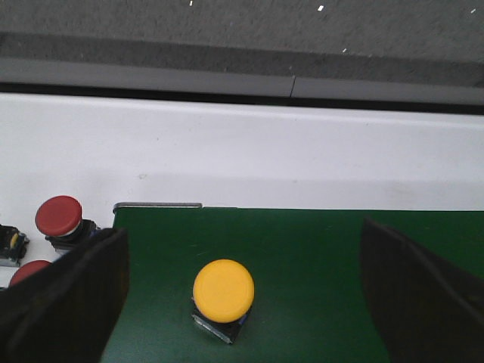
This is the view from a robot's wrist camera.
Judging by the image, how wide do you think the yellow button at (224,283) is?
0.038m.
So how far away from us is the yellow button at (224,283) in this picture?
0.237m.
